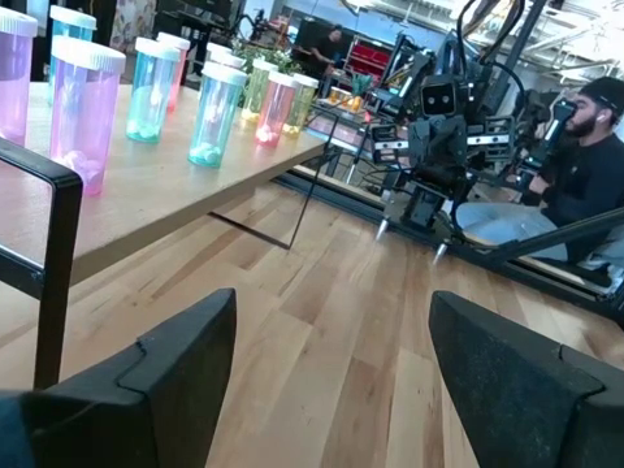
Input: State the gripper-frame displacement from the fingertips to the white cap @ x=79, y=52. Measure in cm.
Output: left 9.5; up 6.7; forward 7.6
